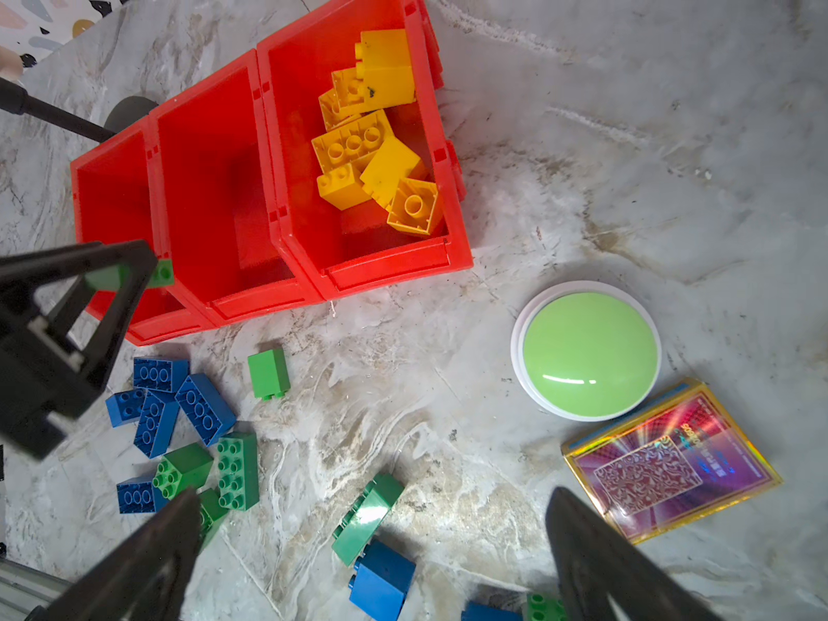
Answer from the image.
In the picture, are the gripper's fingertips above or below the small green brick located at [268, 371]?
In the picture, the gripper's fingertips are below the small green brick located at [268, 371].
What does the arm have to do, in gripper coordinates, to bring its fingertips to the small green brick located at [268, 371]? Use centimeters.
The gripper should go 9.6 cm left, 10.9 cm down and 20.9 cm forward.
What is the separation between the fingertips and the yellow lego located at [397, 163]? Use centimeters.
22.4 cm from the fingertips.
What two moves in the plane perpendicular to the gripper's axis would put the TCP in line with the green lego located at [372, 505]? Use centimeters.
To line the gripper up with the green lego located at [372, 505] in its own frame, it should move 0.1 cm right and 15.8 cm down.
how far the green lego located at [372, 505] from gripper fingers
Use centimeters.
It measures 19.4 cm.
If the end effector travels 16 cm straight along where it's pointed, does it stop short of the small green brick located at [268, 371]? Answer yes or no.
Yes
